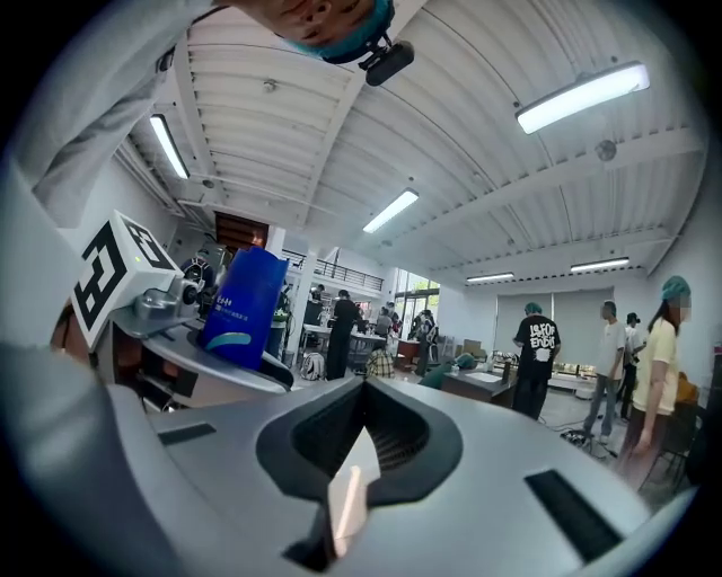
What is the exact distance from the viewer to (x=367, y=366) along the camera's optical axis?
2.85 meters

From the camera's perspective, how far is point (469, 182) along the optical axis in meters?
1.63

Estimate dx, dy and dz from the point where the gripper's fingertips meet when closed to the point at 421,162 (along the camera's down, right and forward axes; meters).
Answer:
(-1.467, 0.646, 1.473)

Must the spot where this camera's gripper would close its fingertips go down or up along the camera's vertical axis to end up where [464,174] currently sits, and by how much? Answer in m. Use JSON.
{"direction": "up", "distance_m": 1.374}

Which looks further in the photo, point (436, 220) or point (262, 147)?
point (436, 220)

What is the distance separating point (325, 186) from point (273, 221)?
1.45 m

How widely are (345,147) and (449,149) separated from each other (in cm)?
110.3

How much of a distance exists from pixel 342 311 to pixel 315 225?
202.3 centimetres

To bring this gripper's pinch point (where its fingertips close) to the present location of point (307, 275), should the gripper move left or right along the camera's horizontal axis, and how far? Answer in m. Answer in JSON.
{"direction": "left", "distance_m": 1.094}

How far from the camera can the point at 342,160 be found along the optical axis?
1.75 metres

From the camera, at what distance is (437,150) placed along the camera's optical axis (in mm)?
1376

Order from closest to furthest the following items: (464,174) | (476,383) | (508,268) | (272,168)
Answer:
(476,383)
(464,174)
(272,168)
(508,268)

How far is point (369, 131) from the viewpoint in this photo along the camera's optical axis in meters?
1.33

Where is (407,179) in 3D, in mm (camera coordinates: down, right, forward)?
(-1380, 550, 1877)

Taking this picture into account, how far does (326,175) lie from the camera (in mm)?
2027

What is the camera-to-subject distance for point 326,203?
2654 millimetres

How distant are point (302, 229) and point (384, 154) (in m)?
2.33

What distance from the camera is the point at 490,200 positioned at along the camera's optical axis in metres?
1.70

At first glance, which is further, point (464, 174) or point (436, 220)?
point (436, 220)

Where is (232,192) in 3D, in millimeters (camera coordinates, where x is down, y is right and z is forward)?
(-1816, -2425, 2437)

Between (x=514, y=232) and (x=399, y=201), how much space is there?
211.4cm

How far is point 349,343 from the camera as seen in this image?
273.5cm

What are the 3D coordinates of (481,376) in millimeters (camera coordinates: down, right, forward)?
(802, 1077, 1281)

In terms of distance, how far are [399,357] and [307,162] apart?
14.402 feet

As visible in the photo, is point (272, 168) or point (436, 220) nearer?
point (272, 168)

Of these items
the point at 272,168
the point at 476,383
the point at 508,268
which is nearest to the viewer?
the point at 476,383

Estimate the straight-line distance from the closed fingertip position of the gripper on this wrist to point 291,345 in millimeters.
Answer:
3327
